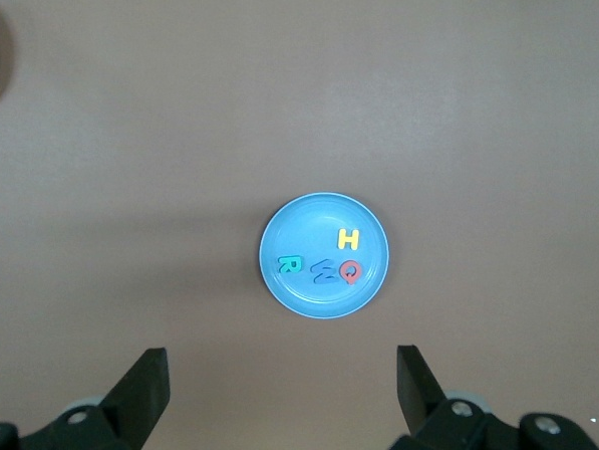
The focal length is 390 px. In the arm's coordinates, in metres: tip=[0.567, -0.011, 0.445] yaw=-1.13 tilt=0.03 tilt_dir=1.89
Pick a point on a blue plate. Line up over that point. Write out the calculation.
Blue plate: at (307, 224)
Where the gripper would land: (309, 217)
Gap right in the picture: about -0.003 m
Gap up in the picture: about -0.012 m
Picture right, in the arm's axes = (cos(yaw), sin(yaw)) = (cos(-1.13), sin(-1.13)) = (0.427, -0.904)
Picture up, in the arm's axes = (-sin(yaw), cos(yaw)) = (0.904, 0.427)
Move = gap right * picture right + gap up * picture up = -0.003 * (0.427, -0.904) + (-0.012) * (0.904, 0.427) = (-0.012, -0.002) m
Target = tip + move = (0.567, -0.011) + (-0.012, -0.002) = (0.555, -0.013) m
Distance to move = sqrt((-0.012)^2 + (-0.002)^2) = 0.012 m
Lined up before moving (within 0.02 m)? 0.012 < 0.02, so yes
